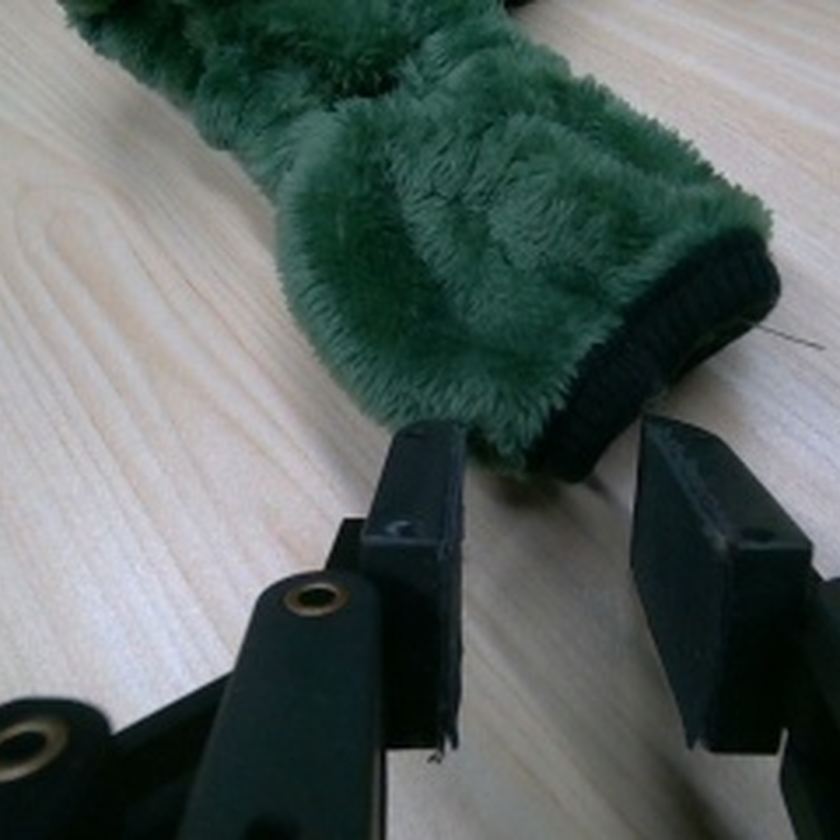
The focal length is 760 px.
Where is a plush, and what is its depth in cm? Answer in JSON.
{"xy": [523, 253], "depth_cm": 11.6}
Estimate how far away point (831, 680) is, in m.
0.061
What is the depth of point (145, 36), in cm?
15.4
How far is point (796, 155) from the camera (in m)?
0.143
